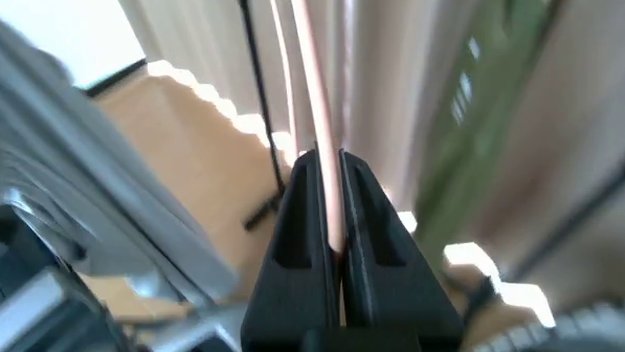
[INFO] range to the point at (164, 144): 150.9 cm
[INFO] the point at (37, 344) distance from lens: 37.7 cm
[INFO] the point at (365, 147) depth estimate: 108.8 cm
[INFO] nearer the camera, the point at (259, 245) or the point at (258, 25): the point at (258, 25)
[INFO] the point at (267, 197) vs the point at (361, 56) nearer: the point at (361, 56)
